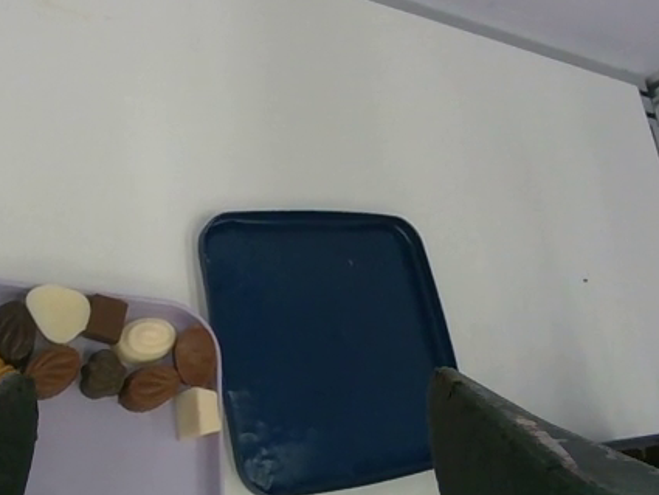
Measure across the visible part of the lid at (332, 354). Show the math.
Real size ~ 19.3 cm
Endpoints: (312, 209), (352, 487)
Size in pixels = sqrt((352 - 312)**2 + (487 - 209)**2) = 281 px
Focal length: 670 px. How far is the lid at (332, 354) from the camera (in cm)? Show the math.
Distance = focal length * real size / size in pixels = 670 * 19.3 / 281 = 46.0 cm
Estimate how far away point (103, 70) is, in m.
0.446
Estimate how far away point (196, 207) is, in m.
0.445
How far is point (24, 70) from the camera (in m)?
0.420
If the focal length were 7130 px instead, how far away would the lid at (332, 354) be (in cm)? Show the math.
Distance = focal length * real size / size in pixels = 7130 * 19.3 / 281 = 489.7 cm
